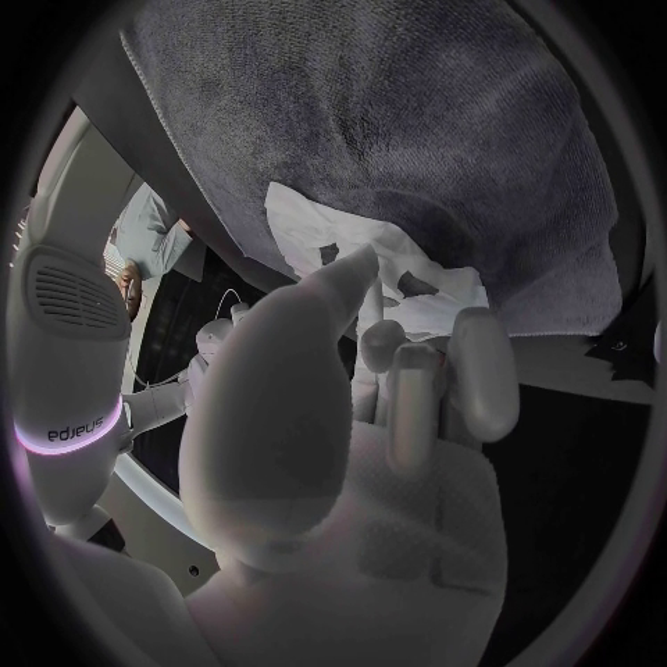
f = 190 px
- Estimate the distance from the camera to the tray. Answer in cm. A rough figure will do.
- I can't spot any tray.
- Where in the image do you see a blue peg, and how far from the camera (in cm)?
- I don't see the blue peg anywhere in the frame.
